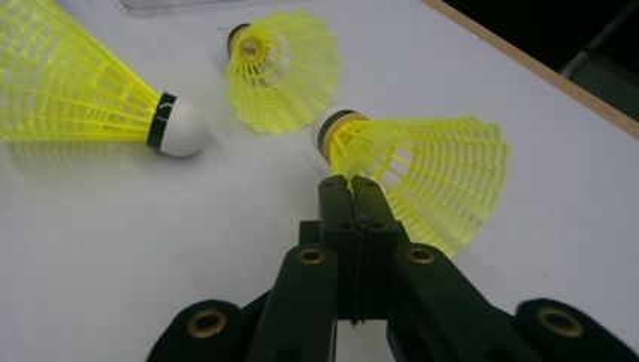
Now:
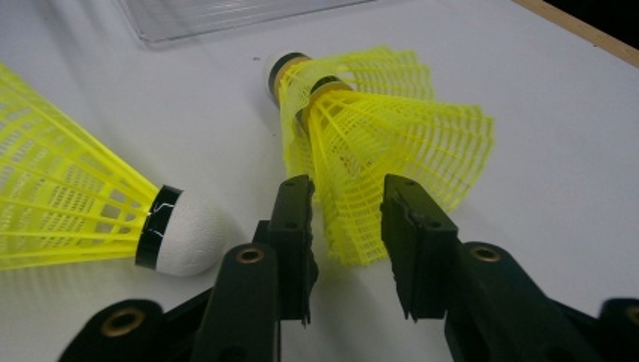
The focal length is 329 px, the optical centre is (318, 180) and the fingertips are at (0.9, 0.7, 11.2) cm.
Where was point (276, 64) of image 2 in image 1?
[232, 31]
